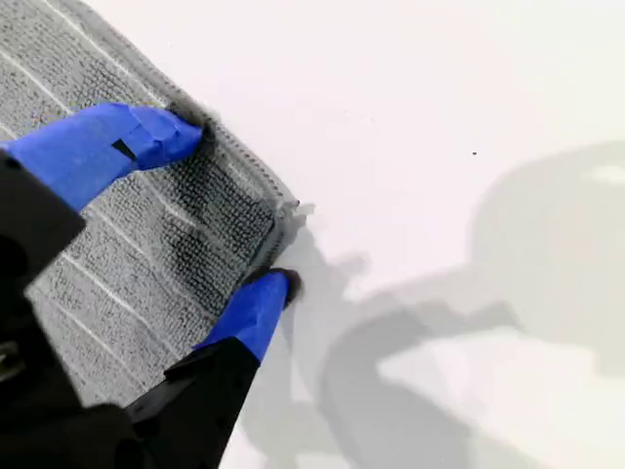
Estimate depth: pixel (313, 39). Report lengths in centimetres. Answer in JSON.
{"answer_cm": 12.9}
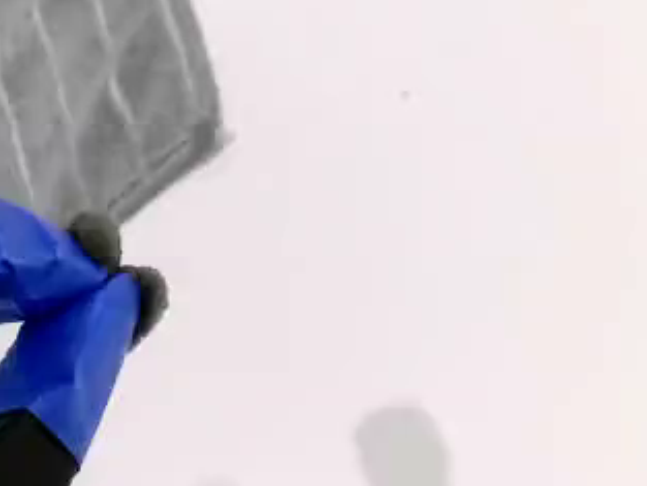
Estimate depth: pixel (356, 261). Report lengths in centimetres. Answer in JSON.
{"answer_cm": 21.8}
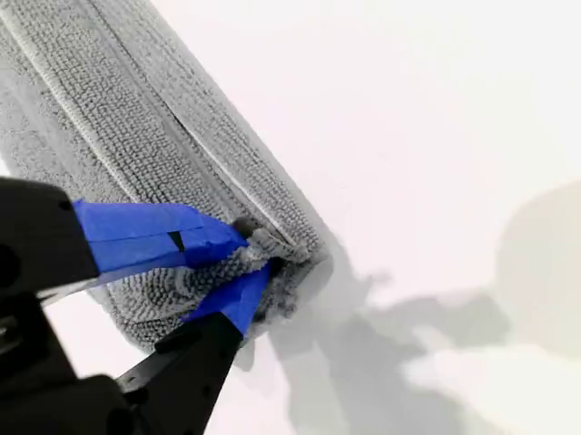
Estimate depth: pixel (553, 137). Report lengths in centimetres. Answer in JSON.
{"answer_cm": 11.5}
